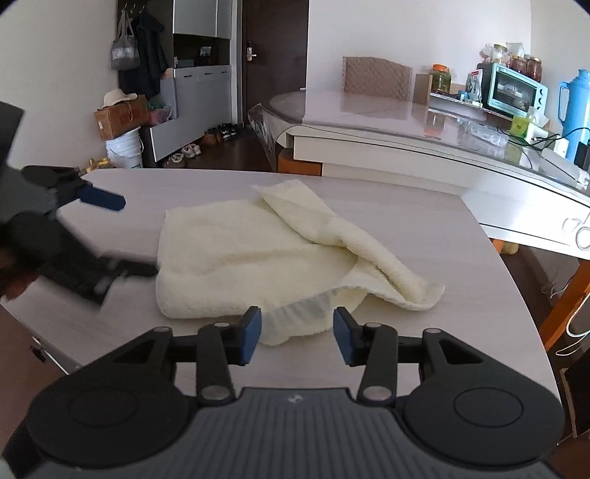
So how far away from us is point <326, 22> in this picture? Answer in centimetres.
~132.1 centimetres

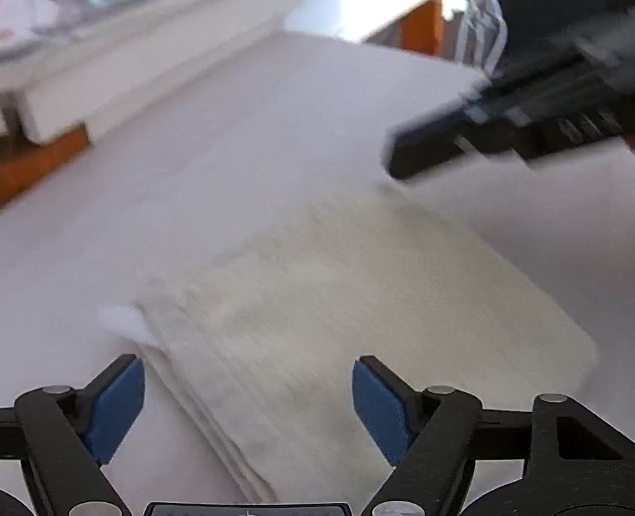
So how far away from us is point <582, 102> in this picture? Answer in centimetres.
~15.6 centimetres

